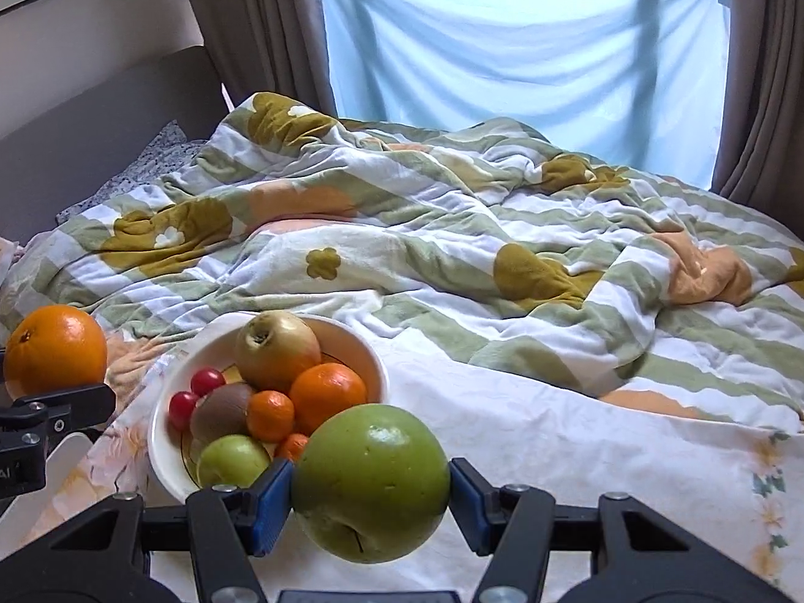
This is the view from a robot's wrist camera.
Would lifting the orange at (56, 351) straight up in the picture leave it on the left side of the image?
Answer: Yes
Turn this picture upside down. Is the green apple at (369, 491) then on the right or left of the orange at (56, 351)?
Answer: Left
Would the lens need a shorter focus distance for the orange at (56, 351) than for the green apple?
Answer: No
